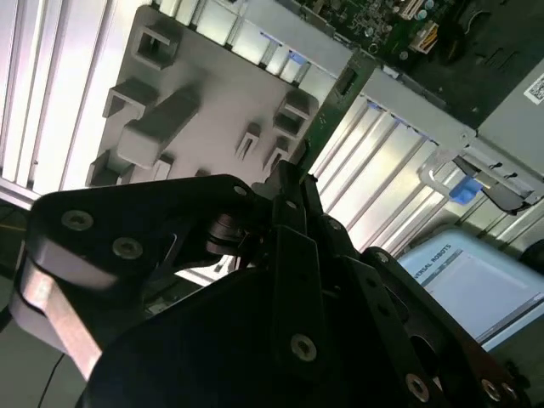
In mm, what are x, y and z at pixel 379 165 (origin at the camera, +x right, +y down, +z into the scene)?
(130, -43, 403)

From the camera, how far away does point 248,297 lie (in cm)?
7.9

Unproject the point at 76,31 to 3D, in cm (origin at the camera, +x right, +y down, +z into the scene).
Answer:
(-20.0, -17.4, 34.2)

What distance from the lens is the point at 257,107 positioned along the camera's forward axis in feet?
1.205

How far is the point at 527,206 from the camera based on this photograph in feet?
0.763

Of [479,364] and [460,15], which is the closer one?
[479,364]

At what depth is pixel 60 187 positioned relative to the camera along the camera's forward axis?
44.5 centimetres

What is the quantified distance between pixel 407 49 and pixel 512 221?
0.907 feet

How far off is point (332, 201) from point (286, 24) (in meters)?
0.278

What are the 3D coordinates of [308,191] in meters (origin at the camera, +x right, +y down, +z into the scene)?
(0.018, -0.004, 0.155)

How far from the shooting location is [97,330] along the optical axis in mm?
66

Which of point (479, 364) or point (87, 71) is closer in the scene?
point (479, 364)

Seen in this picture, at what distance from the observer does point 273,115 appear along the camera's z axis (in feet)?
1.219

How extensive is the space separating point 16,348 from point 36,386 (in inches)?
8.09

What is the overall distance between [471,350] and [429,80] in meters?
0.259

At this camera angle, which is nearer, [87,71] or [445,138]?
[445,138]

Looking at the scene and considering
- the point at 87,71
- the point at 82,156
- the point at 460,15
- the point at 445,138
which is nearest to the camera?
the point at 445,138

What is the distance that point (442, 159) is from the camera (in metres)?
0.246

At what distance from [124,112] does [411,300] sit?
0.365 meters

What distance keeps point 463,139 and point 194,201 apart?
0.184 m

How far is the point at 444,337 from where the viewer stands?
0.318ft

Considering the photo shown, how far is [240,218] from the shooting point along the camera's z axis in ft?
0.368

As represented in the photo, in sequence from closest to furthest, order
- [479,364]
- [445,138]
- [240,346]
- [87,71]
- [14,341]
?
[240,346], [479,364], [445,138], [87,71], [14,341]
